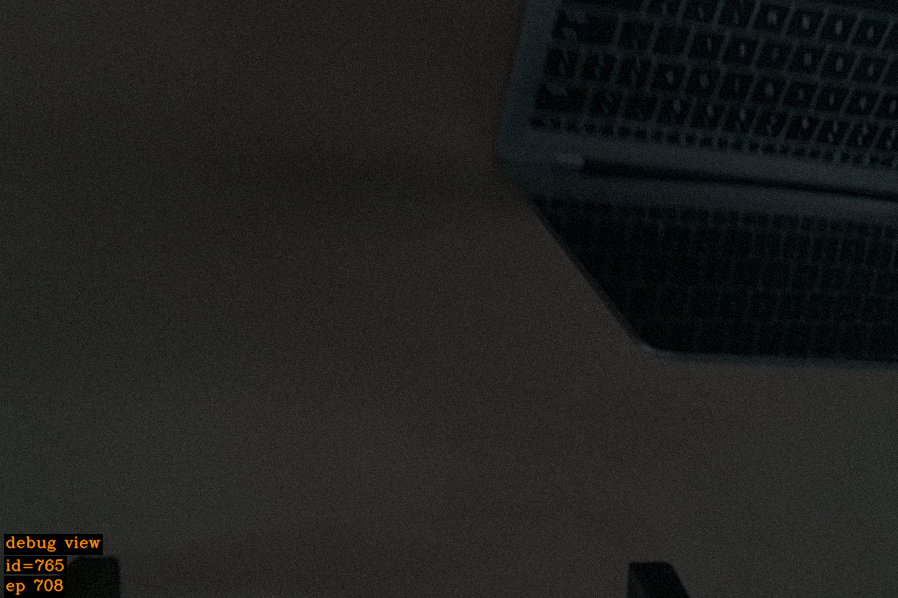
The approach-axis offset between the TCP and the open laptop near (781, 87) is 29cm.
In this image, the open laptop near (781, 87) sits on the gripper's right.
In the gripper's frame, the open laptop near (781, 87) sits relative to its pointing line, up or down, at 12cm up.
